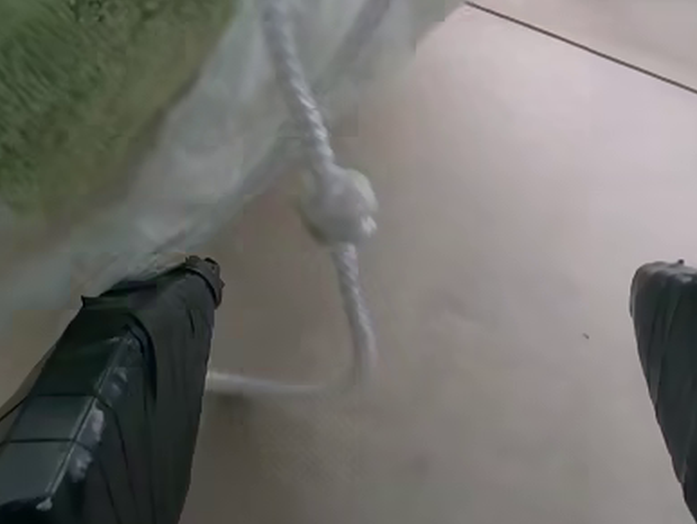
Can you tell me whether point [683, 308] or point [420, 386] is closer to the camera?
The closer one is point [683, 308].
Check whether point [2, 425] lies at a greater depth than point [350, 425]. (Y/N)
N.
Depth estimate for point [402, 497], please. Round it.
Estimated at 4 in.
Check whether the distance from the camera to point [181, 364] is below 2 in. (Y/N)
N.
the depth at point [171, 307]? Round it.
Estimated at 3 in.
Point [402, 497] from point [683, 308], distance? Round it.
~2 in
